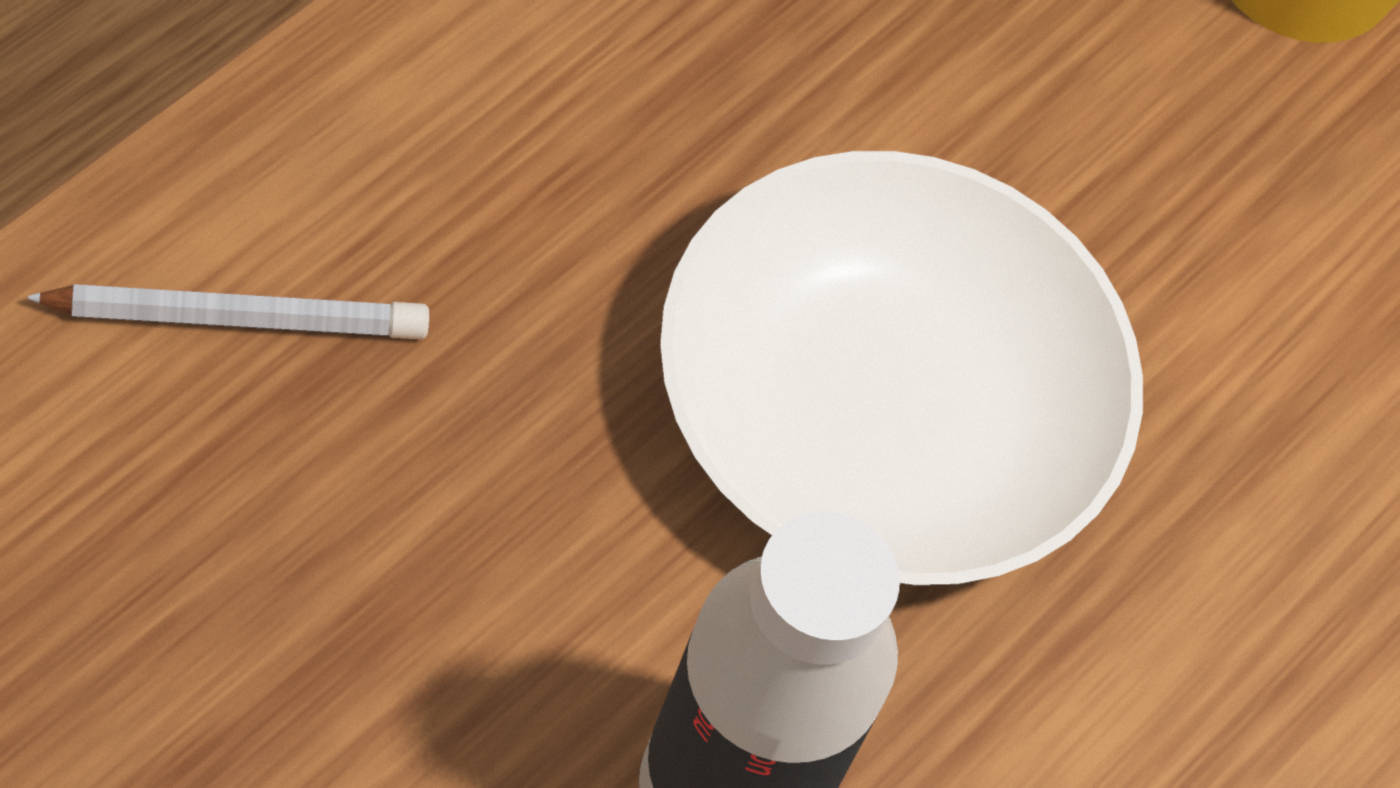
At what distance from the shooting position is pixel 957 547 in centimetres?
85.7

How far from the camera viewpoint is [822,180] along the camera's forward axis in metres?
0.89

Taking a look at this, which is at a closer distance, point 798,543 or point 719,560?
point 798,543

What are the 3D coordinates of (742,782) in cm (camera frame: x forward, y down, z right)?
(76.8, 8.8, 1.0)

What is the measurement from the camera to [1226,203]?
0.93 meters

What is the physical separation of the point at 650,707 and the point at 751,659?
0.344ft

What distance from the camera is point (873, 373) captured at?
0.89 metres

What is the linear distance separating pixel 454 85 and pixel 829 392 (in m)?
0.13

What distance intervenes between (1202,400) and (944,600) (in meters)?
0.10

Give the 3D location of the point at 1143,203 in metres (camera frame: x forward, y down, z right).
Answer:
(0.929, -0.052, 0.121)

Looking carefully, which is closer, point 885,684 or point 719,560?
point 885,684

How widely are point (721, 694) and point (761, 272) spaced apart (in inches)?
6.79

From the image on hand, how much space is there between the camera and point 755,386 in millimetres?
877

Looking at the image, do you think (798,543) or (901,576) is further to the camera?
(901,576)

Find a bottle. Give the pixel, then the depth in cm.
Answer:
(783,664), 73.0 cm

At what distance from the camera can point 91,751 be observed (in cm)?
80.6

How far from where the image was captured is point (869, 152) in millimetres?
891

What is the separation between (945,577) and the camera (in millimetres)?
836
